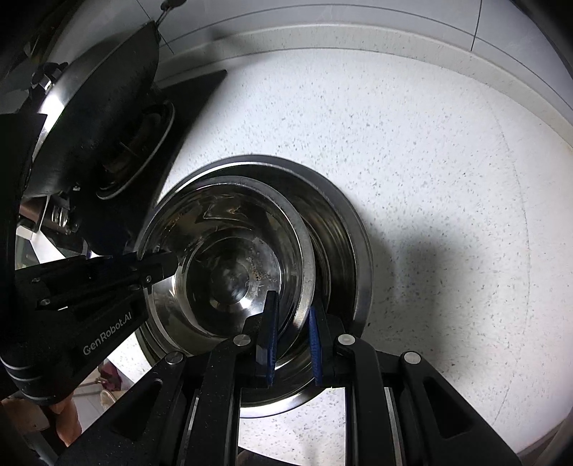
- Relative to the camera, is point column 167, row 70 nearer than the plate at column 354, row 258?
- no
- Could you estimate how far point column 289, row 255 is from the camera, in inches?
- 5.1 inches or so.
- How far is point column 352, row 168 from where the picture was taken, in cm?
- Maybe 16.9 centimeters.
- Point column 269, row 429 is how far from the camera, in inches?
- Looks like 4.8 inches.
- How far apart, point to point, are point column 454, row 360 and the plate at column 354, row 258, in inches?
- Just about 4.5 inches.
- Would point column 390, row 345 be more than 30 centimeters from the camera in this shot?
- no
